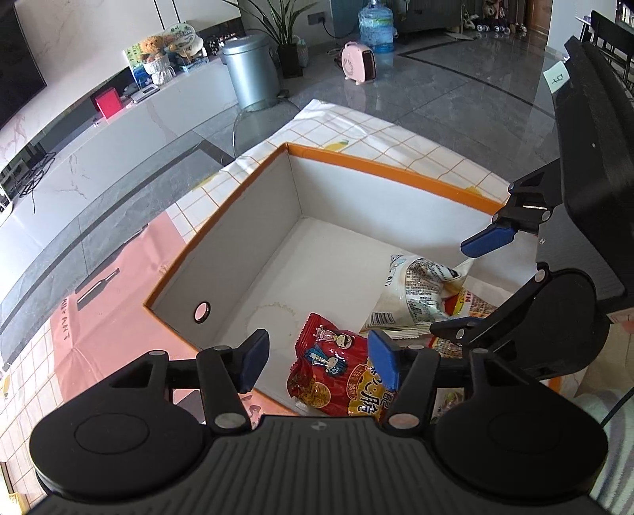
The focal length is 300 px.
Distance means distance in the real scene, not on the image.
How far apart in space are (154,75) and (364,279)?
5.344 ft

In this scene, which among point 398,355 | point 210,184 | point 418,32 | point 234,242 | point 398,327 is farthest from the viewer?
point 418,32

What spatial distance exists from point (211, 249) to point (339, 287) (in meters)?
0.14

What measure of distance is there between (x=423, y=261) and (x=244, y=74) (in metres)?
1.46

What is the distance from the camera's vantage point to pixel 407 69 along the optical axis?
1.58 m

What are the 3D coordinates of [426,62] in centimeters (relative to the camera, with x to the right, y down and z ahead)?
(78.1, -145.0, 164.9)

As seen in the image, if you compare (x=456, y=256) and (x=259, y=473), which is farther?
(x=456, y=256)

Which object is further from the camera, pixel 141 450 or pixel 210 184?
pixel 210 184

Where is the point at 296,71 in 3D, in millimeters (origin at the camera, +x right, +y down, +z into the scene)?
(-138, -1252, 1620)

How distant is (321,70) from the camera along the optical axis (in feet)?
5.43

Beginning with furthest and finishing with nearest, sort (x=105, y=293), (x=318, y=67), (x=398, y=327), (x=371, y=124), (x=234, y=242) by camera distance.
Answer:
1. (x=318, y=67)
2. (x=371, y=124)
3. (x=105, y=293)
4. (x=234, y=242)
5. (x=398, y=327)

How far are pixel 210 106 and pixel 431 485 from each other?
176.1 cm

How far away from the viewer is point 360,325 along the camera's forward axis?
0.29 metres

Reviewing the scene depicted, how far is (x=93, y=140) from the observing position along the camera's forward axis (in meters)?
1.04

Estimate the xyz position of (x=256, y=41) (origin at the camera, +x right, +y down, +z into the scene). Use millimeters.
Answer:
(-302, -1106, 1135)

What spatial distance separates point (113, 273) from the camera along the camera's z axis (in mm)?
373

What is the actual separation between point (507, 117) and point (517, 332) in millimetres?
1647

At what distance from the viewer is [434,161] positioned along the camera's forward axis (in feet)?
1.37

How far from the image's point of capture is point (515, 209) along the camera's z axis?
0.16 metres

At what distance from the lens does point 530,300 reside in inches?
4.65

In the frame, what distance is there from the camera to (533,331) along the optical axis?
103mm

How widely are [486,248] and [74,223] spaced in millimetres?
1719

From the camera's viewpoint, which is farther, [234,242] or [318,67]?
[318,67]
